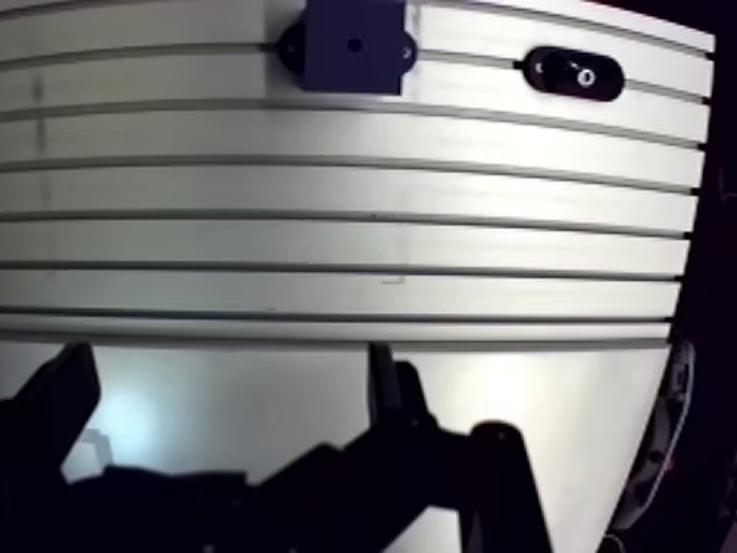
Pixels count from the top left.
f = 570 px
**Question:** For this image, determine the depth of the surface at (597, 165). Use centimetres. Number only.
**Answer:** 52

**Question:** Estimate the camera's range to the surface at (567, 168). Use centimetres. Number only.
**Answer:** 52

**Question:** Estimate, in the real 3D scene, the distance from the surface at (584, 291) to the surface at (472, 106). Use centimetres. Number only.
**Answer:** 23

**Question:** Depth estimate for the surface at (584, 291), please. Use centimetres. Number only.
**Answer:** 56

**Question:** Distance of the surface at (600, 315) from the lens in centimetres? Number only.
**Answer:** 57

